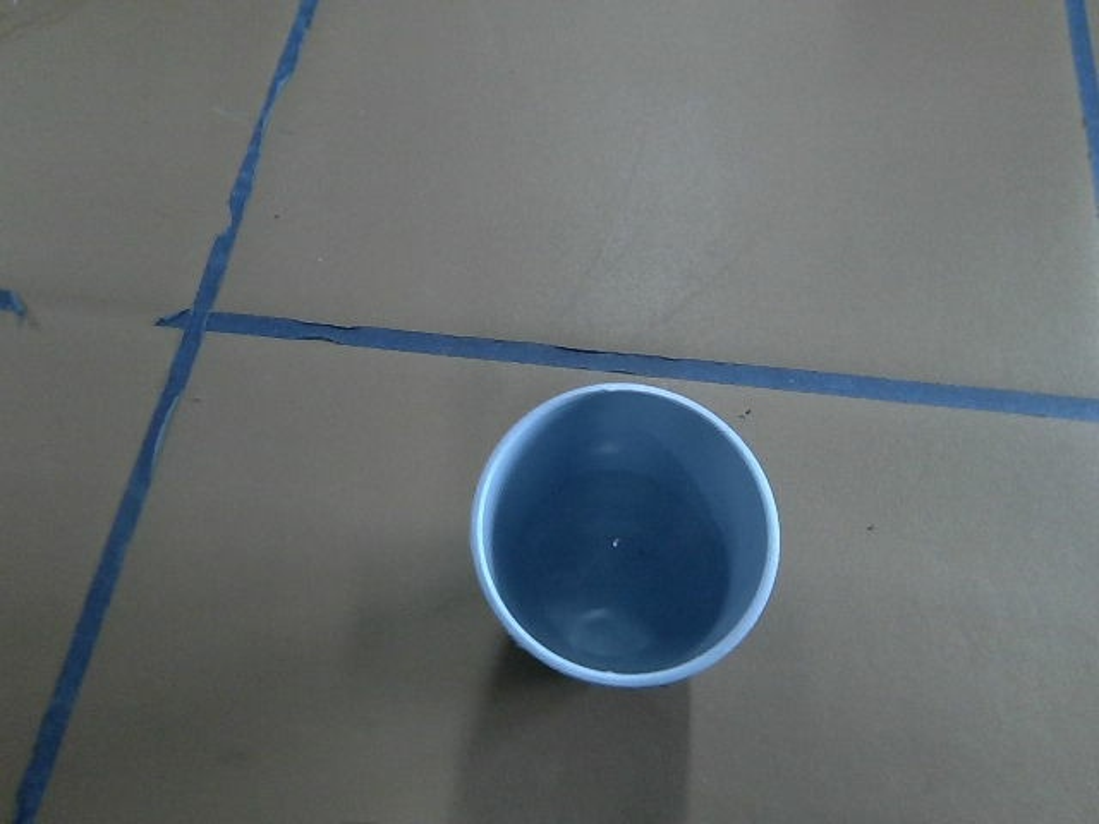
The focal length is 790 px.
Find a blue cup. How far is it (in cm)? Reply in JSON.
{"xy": [624, 536], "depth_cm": 29.2}
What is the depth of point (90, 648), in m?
0.297
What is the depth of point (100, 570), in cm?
30.8
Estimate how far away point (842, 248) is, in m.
0.355
